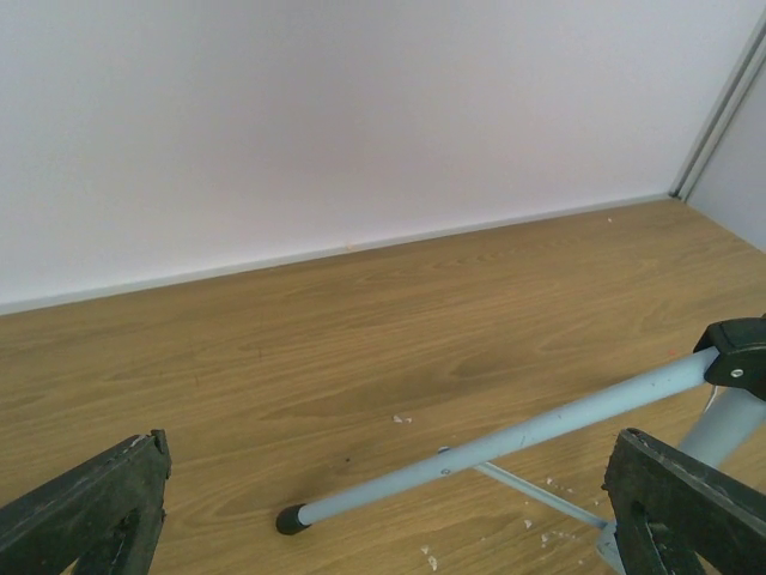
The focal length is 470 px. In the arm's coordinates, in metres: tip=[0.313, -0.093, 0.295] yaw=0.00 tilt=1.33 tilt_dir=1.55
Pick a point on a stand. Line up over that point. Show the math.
Stand: at (727, 358)
Spot straight below the gripper: below the image
Gap right in the image ≈ 0.145 m
Gap up in the image ≈ 0.077 m
Image right, in the arm's axes = (cos(yaw), sin(yaw)) = (cos(0.00), sin(0.00)) = (1.000, 0.000)
Image up, in the arm's axes = (-sin(yaw), cos(yaw)) = (0.000, 1.000)
Move = gap right × image right + gap up × image up = 0.145 × (1.000, 0.000) + 0.077 × (0.000, 1.000) = (0.145, 0.077) m
Target = tip + move = (0.313, -0.093) + (0.145, 0.077) = (0.458, -0.016) m
Length of the move = √(0.145² + 0.077²) = 0.164 m
Already lined up (within 0.02 m)? 0.164 ≥ 0.02, so no
